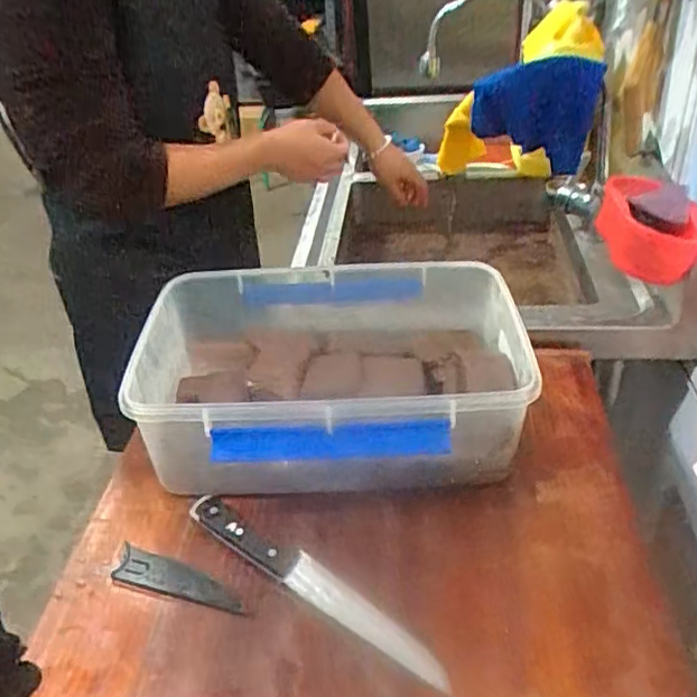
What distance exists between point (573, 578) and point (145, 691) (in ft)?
1.321

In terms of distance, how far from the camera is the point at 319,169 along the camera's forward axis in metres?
1.003

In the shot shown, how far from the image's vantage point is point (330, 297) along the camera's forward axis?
0.909 meters

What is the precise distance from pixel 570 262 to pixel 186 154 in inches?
27.77

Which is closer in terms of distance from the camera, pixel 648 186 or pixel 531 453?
pixel 531 453

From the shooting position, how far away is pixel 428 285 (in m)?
0.891

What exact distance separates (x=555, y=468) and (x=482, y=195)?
0.705 m

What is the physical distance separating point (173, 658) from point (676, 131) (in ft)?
3.172

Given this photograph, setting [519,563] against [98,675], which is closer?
[98,675]

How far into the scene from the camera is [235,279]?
2.878 ft

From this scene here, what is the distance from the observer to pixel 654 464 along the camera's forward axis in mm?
1098

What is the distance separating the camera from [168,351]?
2.736 ft

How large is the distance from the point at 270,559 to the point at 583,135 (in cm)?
81.7

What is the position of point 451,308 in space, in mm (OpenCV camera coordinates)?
(136, -53, 915)

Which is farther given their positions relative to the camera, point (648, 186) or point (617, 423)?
point (617, 423)

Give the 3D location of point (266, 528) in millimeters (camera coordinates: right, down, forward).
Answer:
(-86, 187, 714)

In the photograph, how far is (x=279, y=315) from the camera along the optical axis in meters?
0.920

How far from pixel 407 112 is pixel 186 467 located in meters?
1.245

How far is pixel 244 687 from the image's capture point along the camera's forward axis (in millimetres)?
575

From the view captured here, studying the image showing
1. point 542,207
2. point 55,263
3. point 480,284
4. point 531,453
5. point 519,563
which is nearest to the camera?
point 519,563

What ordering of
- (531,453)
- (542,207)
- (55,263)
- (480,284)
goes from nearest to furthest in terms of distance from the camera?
(531,453), (480,284), (55,263), (542,207)

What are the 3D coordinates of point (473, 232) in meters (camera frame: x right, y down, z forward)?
(0.249, -0.231, 1.371)

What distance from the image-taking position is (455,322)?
3.043ft
